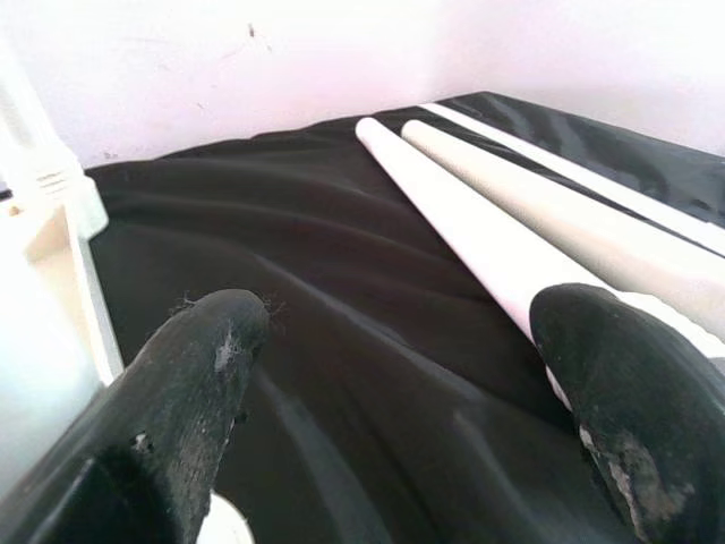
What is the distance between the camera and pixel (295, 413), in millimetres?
199 mm

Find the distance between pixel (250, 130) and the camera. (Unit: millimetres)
565 mm

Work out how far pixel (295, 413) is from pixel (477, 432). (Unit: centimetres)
7.7 cm

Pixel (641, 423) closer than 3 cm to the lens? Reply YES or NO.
NO

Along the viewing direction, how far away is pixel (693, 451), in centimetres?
6.1 cm

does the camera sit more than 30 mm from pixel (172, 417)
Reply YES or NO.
YES

